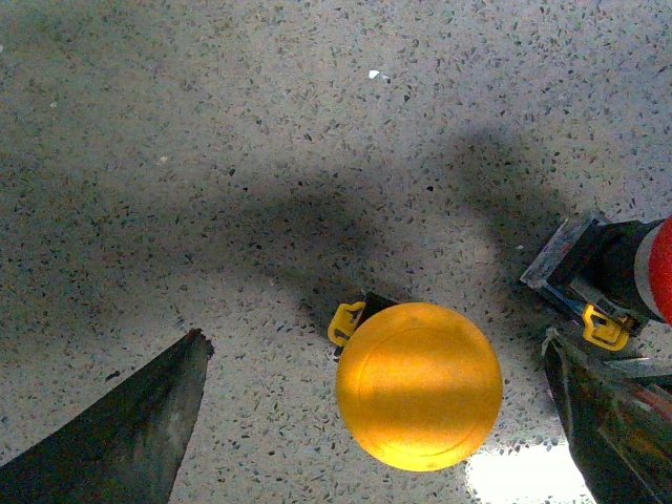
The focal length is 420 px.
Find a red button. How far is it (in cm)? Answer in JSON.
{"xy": [660, 267], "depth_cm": 9.5}
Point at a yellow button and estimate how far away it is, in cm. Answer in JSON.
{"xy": [419, 384], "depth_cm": 9.3}
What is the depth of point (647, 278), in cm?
10.2
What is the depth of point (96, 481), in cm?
6.1
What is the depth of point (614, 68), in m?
0.175
